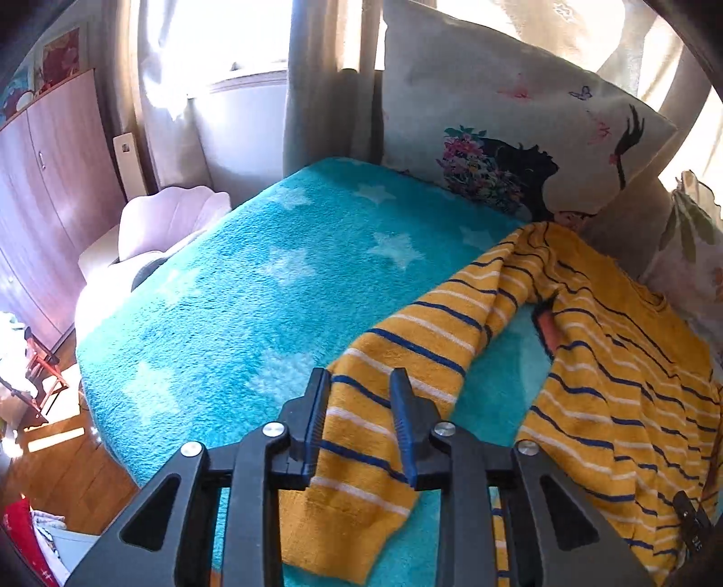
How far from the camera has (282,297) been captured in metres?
0.23

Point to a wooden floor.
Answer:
(68, 470)

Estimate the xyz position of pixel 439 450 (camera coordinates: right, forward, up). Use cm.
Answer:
(2.4, 7.1, -4.3)

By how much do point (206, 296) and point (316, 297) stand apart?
4.04 inches

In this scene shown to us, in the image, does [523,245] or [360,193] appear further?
[360,193]

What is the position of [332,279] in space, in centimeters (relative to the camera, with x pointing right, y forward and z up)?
(-2.3, 24.9, 2.1)

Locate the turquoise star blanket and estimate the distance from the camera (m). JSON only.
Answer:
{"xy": [253, 289], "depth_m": 0.236}

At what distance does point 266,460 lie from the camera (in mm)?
63

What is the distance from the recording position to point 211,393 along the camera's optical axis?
0.560 feet

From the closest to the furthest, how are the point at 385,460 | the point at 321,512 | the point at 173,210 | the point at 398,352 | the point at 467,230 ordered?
the point at 321,512
the point at 385,460
the point at 398,352
the point at 467,230
the point at 173,210

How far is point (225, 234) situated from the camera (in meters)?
0.28

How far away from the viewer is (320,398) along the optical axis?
9.4cm

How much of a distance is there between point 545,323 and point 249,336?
0.894 ft

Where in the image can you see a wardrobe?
[45, 190]

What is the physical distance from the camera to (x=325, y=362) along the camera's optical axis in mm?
196

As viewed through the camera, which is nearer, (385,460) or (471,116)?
(385,460)

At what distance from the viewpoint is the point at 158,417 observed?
150mm

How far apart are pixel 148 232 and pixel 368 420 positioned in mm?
914

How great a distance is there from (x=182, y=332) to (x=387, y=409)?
17.6 centimetres

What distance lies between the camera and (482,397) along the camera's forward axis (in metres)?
0.18
